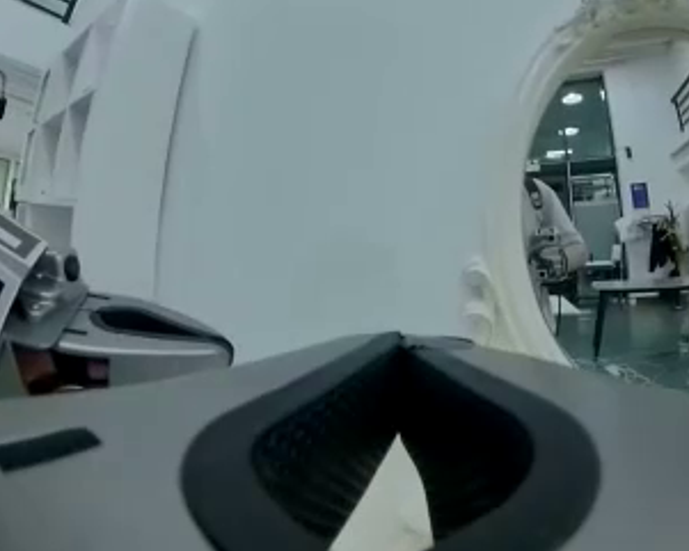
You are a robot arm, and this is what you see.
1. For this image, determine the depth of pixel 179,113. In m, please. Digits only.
0.953
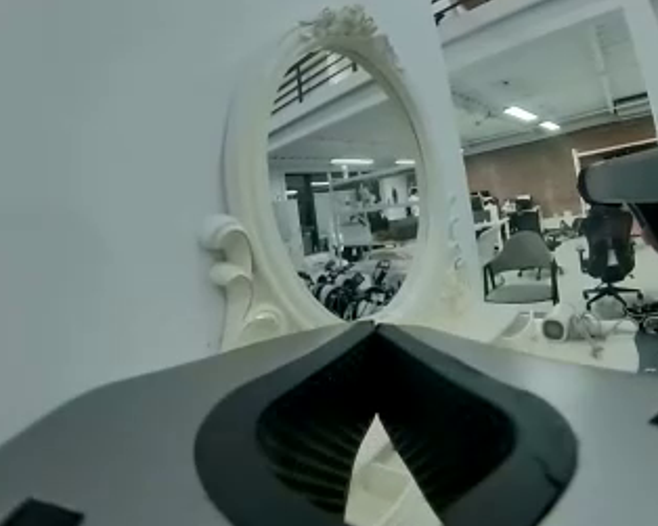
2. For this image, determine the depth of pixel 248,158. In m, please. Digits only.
0.434
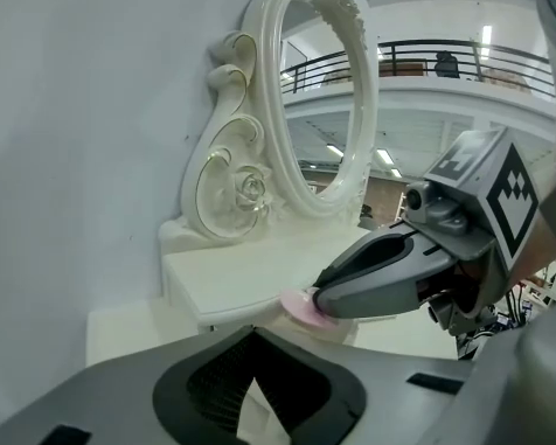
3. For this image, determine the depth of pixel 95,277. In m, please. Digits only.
0.160
